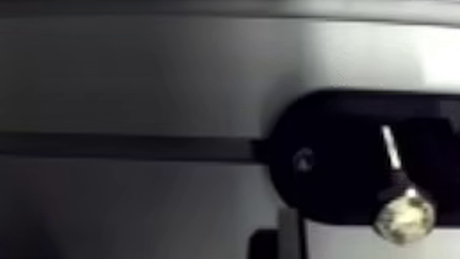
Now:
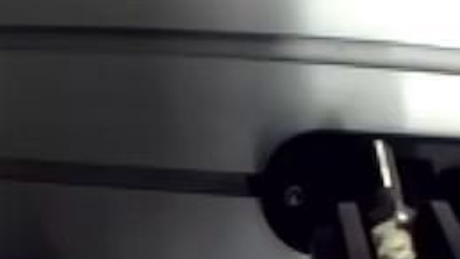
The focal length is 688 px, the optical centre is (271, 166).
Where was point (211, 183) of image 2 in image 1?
[214, 150]
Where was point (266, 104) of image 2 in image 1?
[272, 64]
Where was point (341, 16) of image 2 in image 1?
out of view
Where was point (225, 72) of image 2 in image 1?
[227, 30]
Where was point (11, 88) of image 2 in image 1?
out of view
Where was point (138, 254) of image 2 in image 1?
[138, 229]
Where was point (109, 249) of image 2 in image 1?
[107, 225]
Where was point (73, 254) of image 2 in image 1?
[69, 232]
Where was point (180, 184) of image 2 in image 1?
[182, 153]
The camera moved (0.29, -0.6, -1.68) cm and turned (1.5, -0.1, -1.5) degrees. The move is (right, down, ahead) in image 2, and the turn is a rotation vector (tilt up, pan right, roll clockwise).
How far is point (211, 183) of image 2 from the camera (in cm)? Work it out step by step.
In image 1: (214, 150)
Lens distortion: small
Without the rotation = (214, 150) rotated by (-1.5, 0.1, 1.5) degrees = (215, 167)
Parallax in y = 167 − 183 = -16 px
Pixels from centre = 167 − 166 = 1 px
Depth = (focal length × move down − pixels from centre × move ahead) / parallax = (688 × (-0.6) − 1 × (-1.68)) / (-16) = (-412.8 − (-1.68)) / (-16) = -411.12 / (-16) = 25.7 cm
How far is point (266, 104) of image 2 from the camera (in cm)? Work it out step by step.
In image 1: (272, 64)
Lens distortion: small
Without the rotation = (272, 64) rotated by (-1.5, 0.1, 1.5) degrees = (276, 82)
Parallax in y = 82 − 104 = -22 px
Pixels from centre = 82 − 166 = -84 px
Depth = (focal length × move down − pixels from centre × move ahead) / parallax = (688 × (-0.6) − (-84) × (-1.68)) / (-22) = (-412.8 − 141.12) / (-22) = -553.92 / (-22) = 25.2 cm
